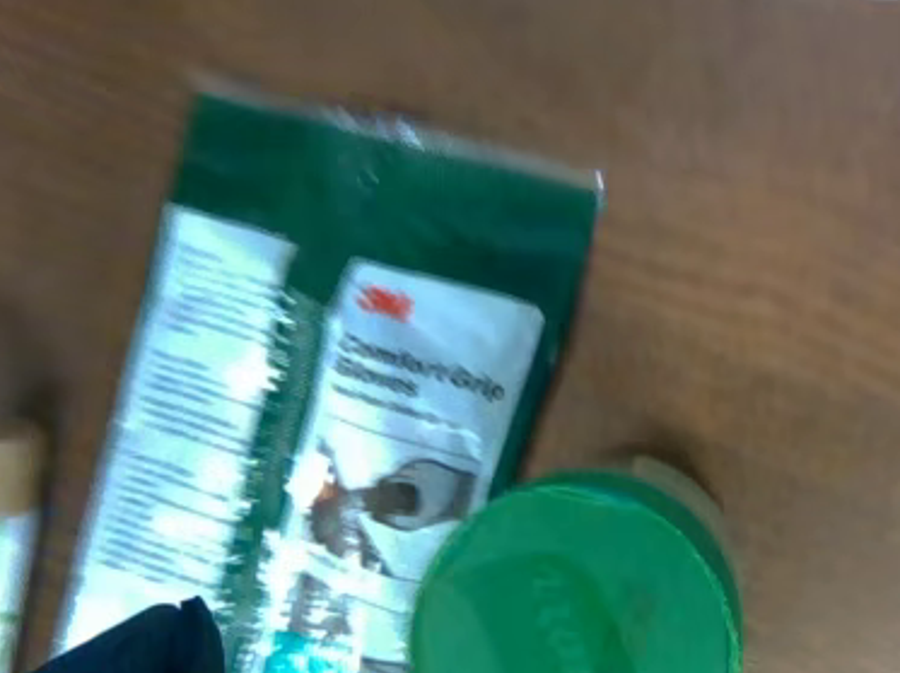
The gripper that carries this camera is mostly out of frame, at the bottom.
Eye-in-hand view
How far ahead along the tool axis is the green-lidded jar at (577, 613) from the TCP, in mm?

Around 45 mm.

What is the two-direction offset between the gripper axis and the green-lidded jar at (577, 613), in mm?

Right by 3 mm / down by 34 mm.

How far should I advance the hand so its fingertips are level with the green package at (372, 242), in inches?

Around 6.6 in.

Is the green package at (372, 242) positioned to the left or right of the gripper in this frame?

Left.

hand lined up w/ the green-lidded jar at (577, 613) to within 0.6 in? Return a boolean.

False

